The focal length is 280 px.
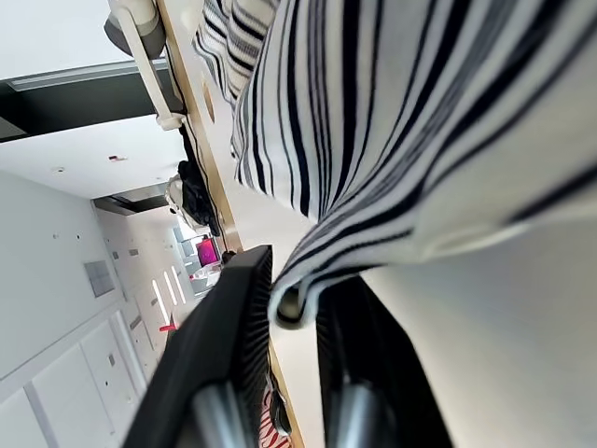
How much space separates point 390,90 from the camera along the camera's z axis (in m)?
0.069

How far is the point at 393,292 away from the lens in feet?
0.290

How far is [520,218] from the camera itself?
0.051 meters

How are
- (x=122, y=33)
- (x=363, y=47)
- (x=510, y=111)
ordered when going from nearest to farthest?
(x=510, y=111) → (x=363, y=47) → (x=122, y=33)

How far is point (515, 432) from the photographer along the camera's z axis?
6.7 centimetres

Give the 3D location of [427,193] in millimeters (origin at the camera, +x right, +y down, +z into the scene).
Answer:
(28, -10, 62)

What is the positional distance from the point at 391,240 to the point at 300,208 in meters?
0.060

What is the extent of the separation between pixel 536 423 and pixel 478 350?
0.057 feet

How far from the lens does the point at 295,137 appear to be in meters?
0.103

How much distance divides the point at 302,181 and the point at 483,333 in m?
0.076

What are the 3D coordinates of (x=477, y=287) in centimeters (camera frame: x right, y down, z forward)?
(4.0, 1.1, 6.4)

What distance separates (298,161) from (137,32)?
624mm

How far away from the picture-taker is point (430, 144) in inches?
2.43

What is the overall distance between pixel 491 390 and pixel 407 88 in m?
0.076

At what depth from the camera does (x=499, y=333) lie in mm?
62

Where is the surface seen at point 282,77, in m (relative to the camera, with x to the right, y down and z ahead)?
(-0.006, -0.054, 0.095)

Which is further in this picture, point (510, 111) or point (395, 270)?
point (395, 270)

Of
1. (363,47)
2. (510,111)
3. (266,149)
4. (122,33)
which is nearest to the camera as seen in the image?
(510,111)

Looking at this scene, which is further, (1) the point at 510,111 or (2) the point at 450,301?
(2) the point at 450,301

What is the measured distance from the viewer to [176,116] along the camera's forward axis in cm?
66.7

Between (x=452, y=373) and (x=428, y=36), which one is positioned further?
(x=452, y=373)

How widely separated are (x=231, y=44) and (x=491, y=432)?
6.64 inches

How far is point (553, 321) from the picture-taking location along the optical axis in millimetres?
51
